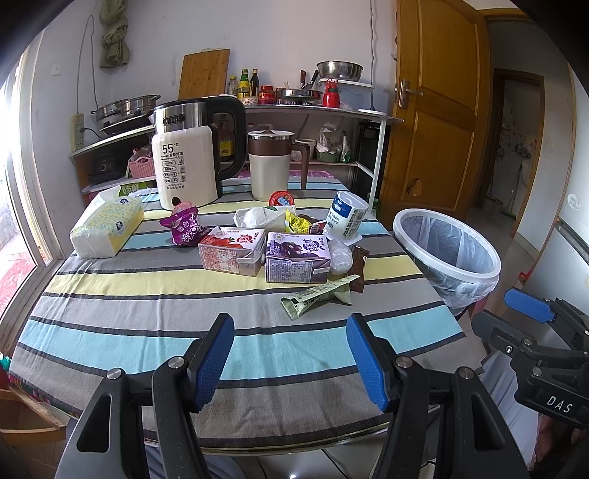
the spot at 244,191 depth from viewpoint	489 mm.
the spot at 110,317 depth from viewpoint	191 mm.
the spot at 113,181 depth from viewpoint	961 mm.
the spot at 112,306 depth from viewpoint	203 mm.
the spot at 272,287 depth from viewpoint	250 mm.
the spot at 182,102 depth from viewpoint	302 mm.
the spot at 272,443 z distance from camera	118 mm.
